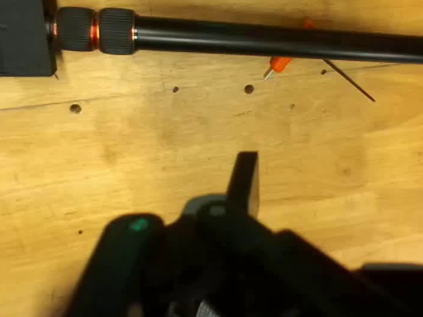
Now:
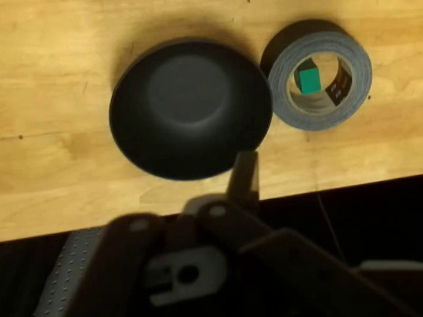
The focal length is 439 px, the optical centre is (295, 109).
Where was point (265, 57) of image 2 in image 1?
hidden
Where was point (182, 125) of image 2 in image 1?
out of view
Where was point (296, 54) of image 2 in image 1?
hidden
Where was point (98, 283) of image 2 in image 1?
on the gripper
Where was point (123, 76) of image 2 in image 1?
out of view
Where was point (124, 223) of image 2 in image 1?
on the gripper
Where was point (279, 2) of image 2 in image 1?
hidden
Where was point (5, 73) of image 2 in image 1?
out of view
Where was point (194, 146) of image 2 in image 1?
out of view
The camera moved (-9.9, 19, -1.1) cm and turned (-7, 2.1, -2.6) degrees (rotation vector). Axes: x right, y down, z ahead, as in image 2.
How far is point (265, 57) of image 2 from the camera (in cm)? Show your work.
Match in image 1: hidden, so can't triangulate
Estimated depth ≈ 51.1 cm
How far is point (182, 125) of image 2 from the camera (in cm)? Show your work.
Match in image 1: out of view, so can't triangulate
Estimated depth ≈ 53.5 cm
